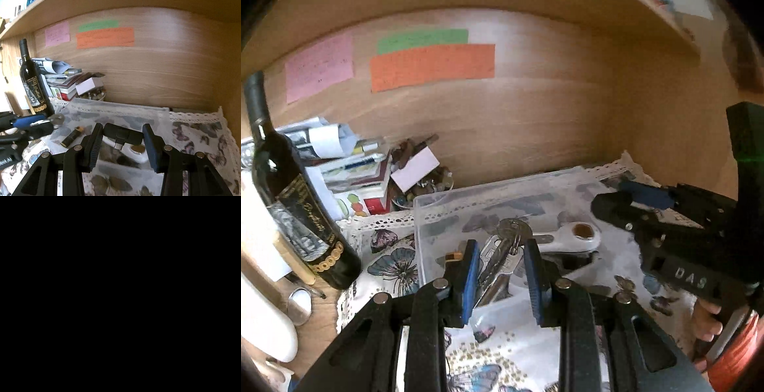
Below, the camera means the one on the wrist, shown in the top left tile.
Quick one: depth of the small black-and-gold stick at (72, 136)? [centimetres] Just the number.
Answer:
25.9
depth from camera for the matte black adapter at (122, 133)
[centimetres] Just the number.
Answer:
11.3
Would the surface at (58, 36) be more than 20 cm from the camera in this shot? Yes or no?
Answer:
yes
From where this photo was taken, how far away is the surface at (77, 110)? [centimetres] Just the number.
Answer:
34.4
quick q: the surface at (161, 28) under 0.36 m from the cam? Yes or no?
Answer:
yes
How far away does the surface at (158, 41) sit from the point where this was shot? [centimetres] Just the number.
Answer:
28.9
